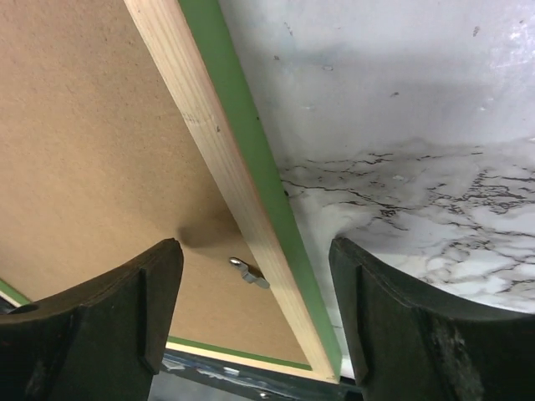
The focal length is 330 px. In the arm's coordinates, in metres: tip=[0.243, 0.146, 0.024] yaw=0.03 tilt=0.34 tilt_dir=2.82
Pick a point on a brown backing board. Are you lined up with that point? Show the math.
Brown backing board: pixel (104, 175)
Spot straight below the gripper: (256, 245)
Gap right in the picture ≈ -0.073 m
Gap up in the picture ≈ 0.023 m
Picture right, in the arm's axes = (cos(yaw), sin(yaw)) = (cos(0.03), sin(0.03)) = (1.000, 0.030)
Picture up, in the arm's axes = (-sin(yaw), cos(yaw)) = (-0.030, 1.000)
Move = gap right × picture right + gap up × picture up = -0.073 × (1.000, 0.030) + 0.023 × (-0.030, 1.000) = (-0.074, 0.021) m
Target = tip + move = (0.243, 0.146) + (-0.074, 0.021) = (0.169, 0.167) m
Distance to move = √((-0.074)² + 0.021²) = 0.077 m
Lined up (within 0.02 m)? 0.077 ≥ 0.02, so no
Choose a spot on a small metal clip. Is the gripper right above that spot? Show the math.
Small metal clip: pixel (240, 265)
Spot straight below the gripper: (256, 245)
Gap right in the picture ≈ -0.007 m
Gap up in the picture ≈ -0.014 m
Picture right, in the arm's axes = (cos(yaw), sin(yaw)) = (cos(0.03), sin(0.03)) = (1.000, 0.030)
Picture up, in the arm's axes = (-sin(yaw), cos(yaw)) = (-0.030, 1.000)
Move = gap right × picture right + gap up × picture up = -0.007 × (1.000, 0.030) + (-0.014) × (-0.030, 1.000) = (-0.007, -0.014) m
Target = tip + move = (0.243, 0.146) + (-0.007, -0.014) = (0.236, 0.132) m
Distance to move = √((-0.007)² + (-0.014)²) = 0.016 m
Lined up (within 0.02 m)? 0.016 < 0.02, so yes
